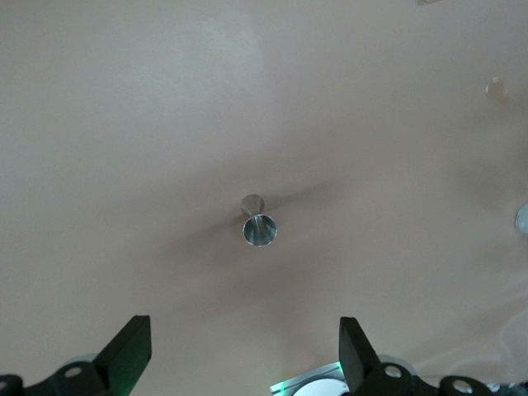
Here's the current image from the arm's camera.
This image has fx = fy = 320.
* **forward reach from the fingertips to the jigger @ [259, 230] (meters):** 0.288
